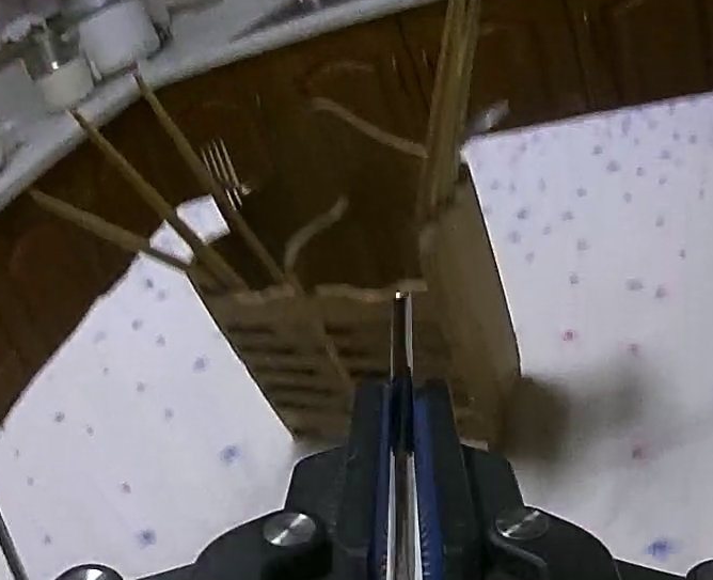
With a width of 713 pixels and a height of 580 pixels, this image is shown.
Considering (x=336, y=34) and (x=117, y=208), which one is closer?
(x=336, y=34)

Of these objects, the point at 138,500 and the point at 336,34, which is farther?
the point at 336,34

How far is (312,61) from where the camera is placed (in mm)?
1407

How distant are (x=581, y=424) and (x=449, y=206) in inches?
5.50

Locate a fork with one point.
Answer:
[225, 167]

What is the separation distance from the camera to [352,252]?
0.346 meters

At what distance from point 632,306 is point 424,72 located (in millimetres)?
1078

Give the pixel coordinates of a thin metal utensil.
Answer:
(401, 563)

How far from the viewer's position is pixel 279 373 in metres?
0.374

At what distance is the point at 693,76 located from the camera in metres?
1.176

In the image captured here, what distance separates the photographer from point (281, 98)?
1.485 meters

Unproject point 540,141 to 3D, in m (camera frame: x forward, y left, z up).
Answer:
(0.611, -0.179, 0.143)

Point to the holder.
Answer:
[379,338]

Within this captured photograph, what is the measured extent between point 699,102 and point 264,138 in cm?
116.9

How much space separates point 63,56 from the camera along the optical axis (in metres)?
1.611

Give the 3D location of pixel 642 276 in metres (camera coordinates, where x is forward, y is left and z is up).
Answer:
(0.406, -0.188, 0.007)

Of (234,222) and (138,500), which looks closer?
(234,222)

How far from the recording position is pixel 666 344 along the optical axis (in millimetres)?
351

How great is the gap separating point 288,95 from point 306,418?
1211mm

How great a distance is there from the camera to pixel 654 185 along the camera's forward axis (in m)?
0.481
